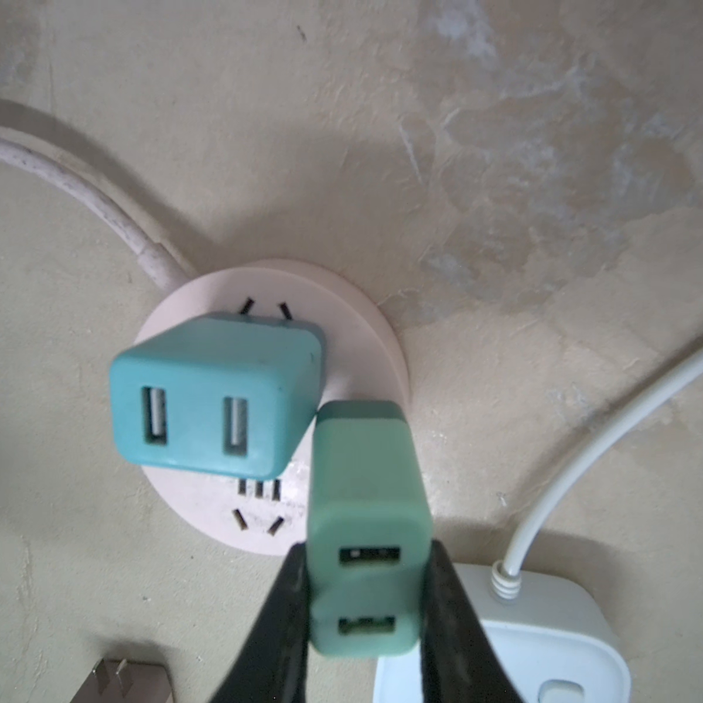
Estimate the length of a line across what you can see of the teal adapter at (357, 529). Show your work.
True span ≈ 2.5 cm
Opposite edges: (307, 529), (432, 529)
Span in the image = 432 − 307 = 125 px
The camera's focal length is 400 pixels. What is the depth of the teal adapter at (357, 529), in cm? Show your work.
Depth = focal length × true span / span in the image = 400 × 2.5 / 125 = 8.0 cm
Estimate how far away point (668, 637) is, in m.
0.175
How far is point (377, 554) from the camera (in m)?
0.082
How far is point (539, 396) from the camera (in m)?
0.154
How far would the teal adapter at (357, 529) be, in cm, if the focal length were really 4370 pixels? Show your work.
Depth = focal length × true span / span in the image = 4370 × 2.5 / 125 = 87.4 cm
